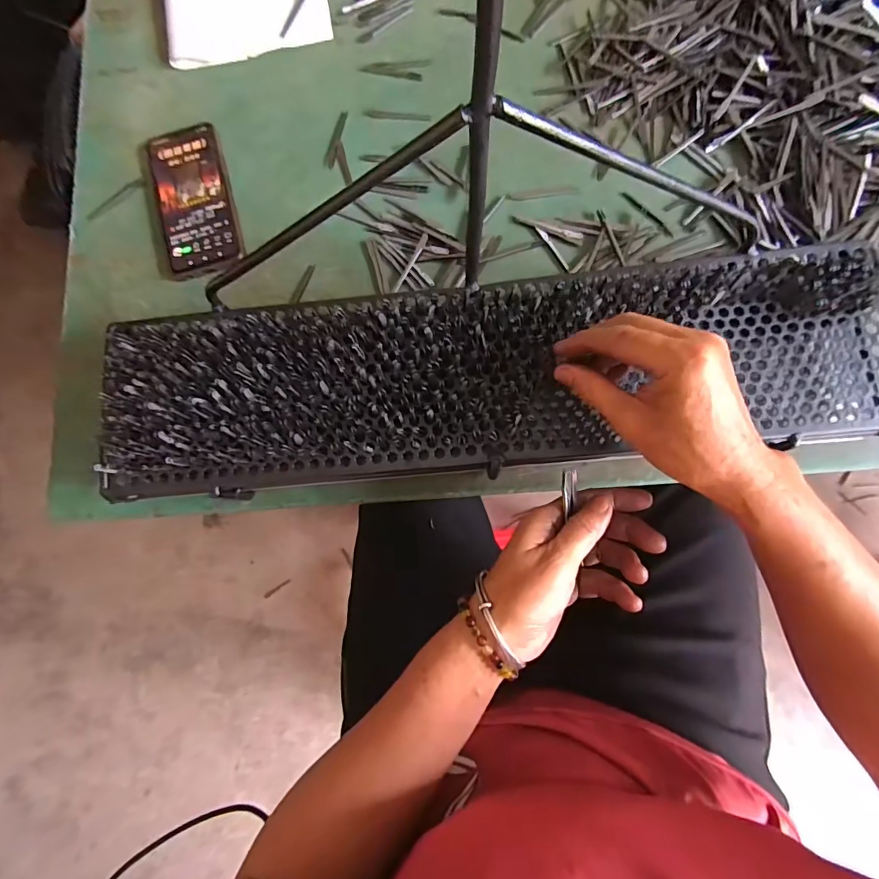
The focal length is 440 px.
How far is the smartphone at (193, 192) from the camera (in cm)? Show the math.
Opposite edges: (176, 130), (208, 273)
True size across the line of sight ≈ 14.8 cm
Apparent size = sqrt((208 - 176)^2 + (273 - 130)^2) = 147 px
Depth = focal length * true size / apparent size = 440 * 14.8 / 147 = 44.3 cm
